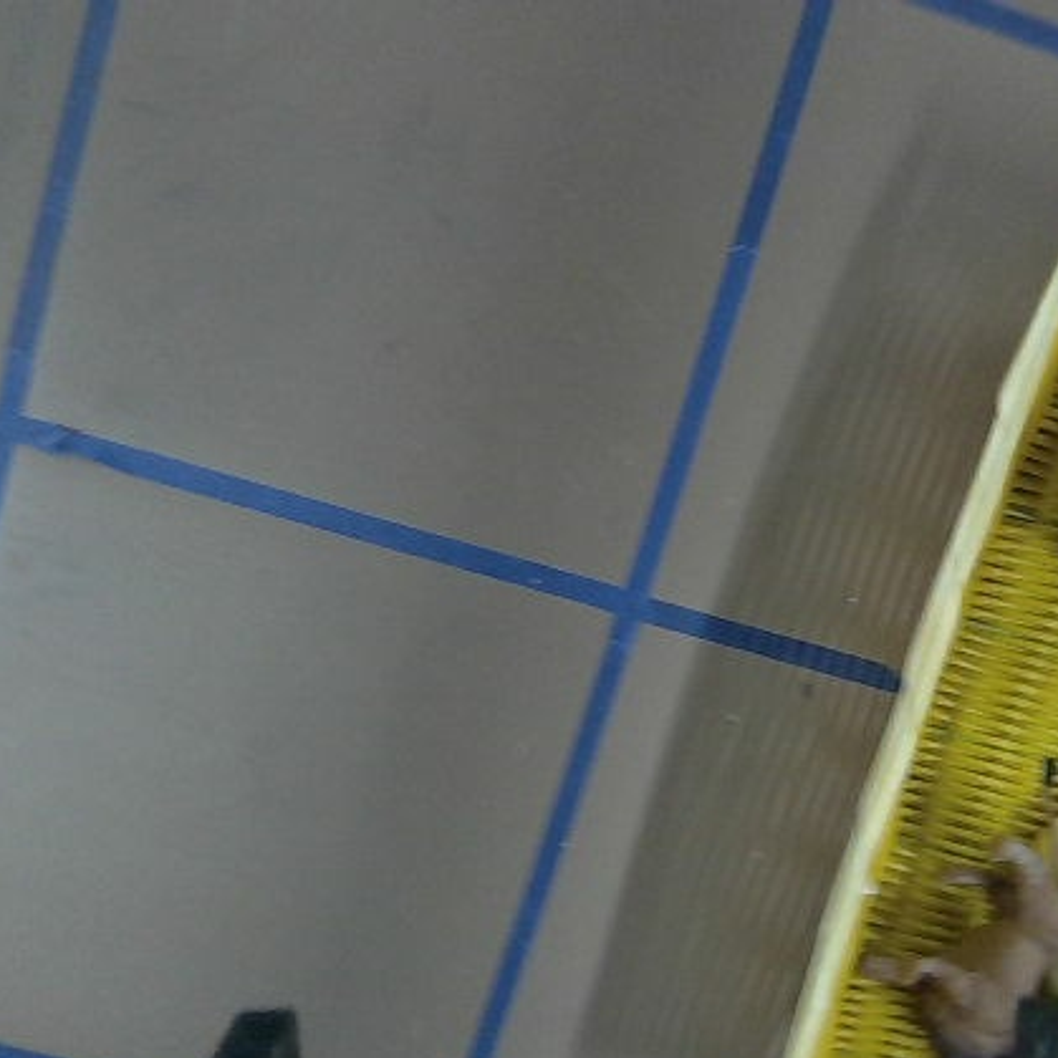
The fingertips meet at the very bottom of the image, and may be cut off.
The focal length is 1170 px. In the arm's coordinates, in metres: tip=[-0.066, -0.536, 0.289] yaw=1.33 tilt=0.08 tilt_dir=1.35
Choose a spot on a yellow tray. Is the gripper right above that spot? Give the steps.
Yellow tray: pixel (1044, 657)
Going straight down, the gripper lands at: (544, 685)
Offset right in the image ~ 0.195 m
Offset up in the image ~ 0.005 m
Image right, in the arm's axes = (cos(yaw), sin(yaw)) = (cos(1.33), sin(1.33)) = (0.238, 0.971)
Image up, in the arm's axes = (-sin(yaw), cos(yaw)) = (-0.971, 0.238)
Move = offset right * image right + offset up * image up = 0.195 * (0.238, 0.971) + 0.005 * (-0.971, 0.238) = (0.042, 0.191) m
New position = tip + move = (-0.066, -0.536) + (0.042, 0.191) = (-0.024, -0.345) m
Distance to move = sqrt(0.042**2 + 0.191**2) = 0.196 m
Lined up (within 0.02 m)? 0.196 >= 0.02, so no
